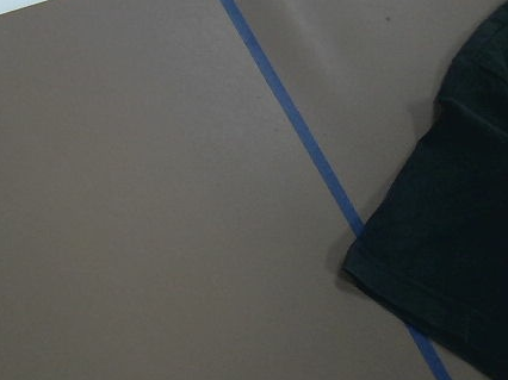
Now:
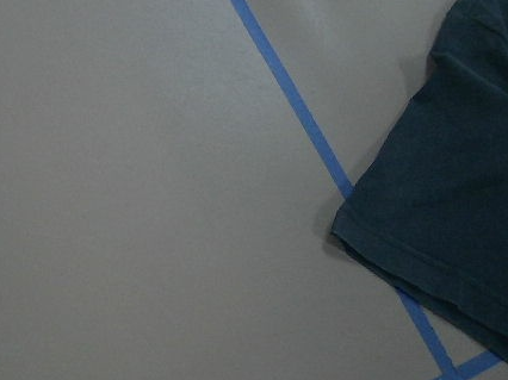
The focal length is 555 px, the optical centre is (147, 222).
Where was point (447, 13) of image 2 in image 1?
[453, 60]
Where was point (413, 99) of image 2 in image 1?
[421, 141]
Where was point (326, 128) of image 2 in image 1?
[338, 168]
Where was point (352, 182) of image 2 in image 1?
[363, 221]
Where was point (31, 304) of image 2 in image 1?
[62, 333]
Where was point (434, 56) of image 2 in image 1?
[441, 100]
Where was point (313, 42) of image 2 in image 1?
[325, 87]
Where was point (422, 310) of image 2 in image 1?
[430, 342]
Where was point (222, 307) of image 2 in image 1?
[240, 338]
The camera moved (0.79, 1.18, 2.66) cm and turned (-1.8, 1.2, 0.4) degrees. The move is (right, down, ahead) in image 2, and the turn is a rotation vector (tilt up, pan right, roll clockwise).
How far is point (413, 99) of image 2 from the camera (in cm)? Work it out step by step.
Same point in image 1: (421, 141)
Lens distortion: small
Corrected for the turn = (421, 141) rotated by (1.8, -1.2, -0.4) degrees = (407, 122)
Disparity in y = 122 - 99 = 23 px
Pixels from centre = 122 - 222 = -100 px
Depth = (focal length * move down - pixels from centre * move ahead) / disparity = (555 * 1.18 - (-100) * 2.66) / 23 = (654.9 - (-266)) / 23 = 920.9 / 23 = 40.0 cm
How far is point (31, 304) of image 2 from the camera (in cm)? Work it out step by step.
Same point in image 1: (62, 333)
Lens distortion: small
Corrected for the turn = (62, 333) rotated by (1.8, -1.2, -0.4) degrees = (51, 316)
Disparity in x = 51 - 31 = 20 px
Pixels from centre = 51 - 147 = -96 px
Depth = (focal length * move right - pixels from centre * move ahead) / disparity = (555 * 0.79 - (-96) * 2.66) / 20 = (438.45 - (-255.36)) / 20 = 693.81 / 20 = 34.7 cm
